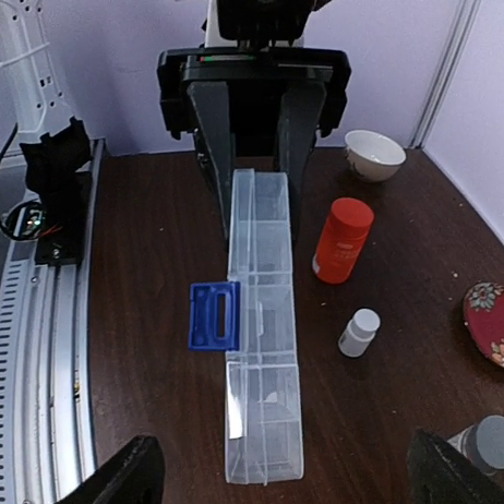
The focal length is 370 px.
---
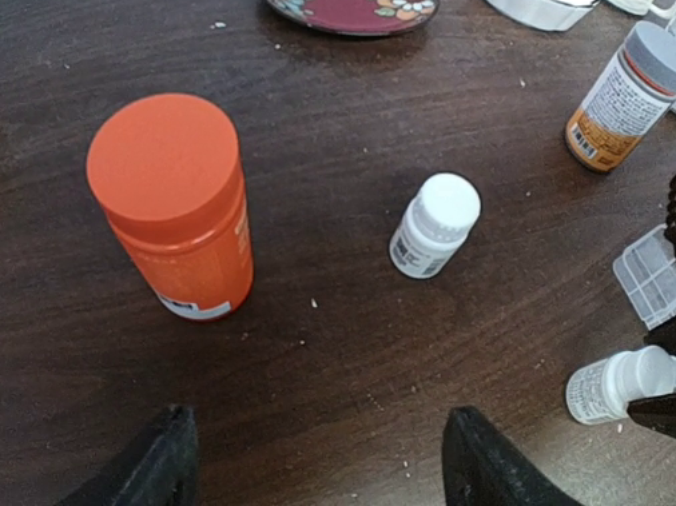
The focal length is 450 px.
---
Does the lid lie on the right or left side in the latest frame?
Left.
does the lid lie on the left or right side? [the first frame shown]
Right.
